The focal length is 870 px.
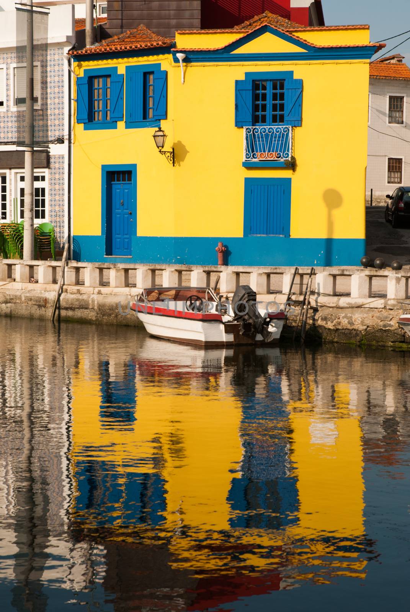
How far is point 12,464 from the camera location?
9.87 m

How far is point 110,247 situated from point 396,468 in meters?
18.6

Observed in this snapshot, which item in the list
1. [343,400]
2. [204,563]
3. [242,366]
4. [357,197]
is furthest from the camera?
[357,197]

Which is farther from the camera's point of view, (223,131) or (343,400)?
(223,131)

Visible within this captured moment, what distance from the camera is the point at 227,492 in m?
8.91

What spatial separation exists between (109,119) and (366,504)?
20.5 m

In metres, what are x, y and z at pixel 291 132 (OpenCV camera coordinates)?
(2.50, -5.02, 24.98)

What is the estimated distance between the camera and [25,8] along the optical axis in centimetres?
2522

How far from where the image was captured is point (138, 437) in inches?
442

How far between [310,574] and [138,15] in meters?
24.2

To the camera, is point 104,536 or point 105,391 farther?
point 105,391

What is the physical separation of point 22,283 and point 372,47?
11683mm

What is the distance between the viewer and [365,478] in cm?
945

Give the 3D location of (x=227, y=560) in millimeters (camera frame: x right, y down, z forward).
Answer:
(190, 2101, 7160)

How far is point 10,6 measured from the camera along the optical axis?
33.1 meters

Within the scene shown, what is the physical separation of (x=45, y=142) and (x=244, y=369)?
41.5ft

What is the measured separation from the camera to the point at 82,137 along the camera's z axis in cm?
2744

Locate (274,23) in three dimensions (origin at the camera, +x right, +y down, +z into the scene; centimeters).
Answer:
(199, -813, 2494)

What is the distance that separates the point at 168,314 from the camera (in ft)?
64.1

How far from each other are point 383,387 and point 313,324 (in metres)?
4.93

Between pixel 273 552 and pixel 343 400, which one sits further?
pixel 343 400

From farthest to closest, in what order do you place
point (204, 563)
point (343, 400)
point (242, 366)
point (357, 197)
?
point (357, 197) → point (242, 366) → point (343, 400) → point (204, 563)

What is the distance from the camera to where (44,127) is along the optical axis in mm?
27500
